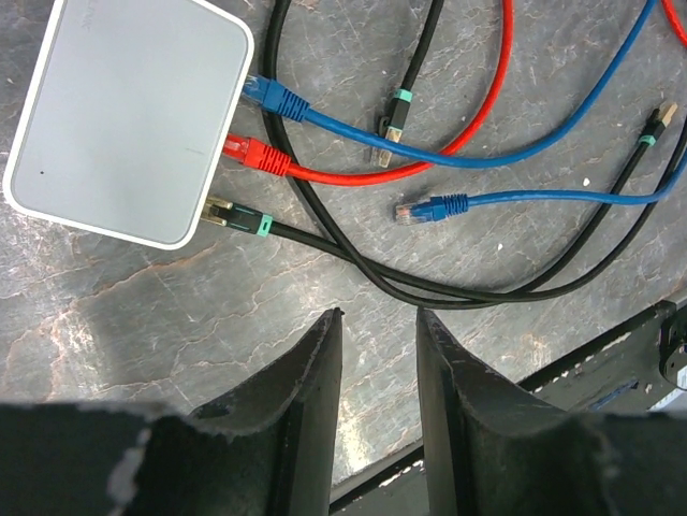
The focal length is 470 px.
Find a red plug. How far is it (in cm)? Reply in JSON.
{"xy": [249, 151], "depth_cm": 21.6}
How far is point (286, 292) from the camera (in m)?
0.26
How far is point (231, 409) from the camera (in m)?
0.07
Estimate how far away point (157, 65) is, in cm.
18.5
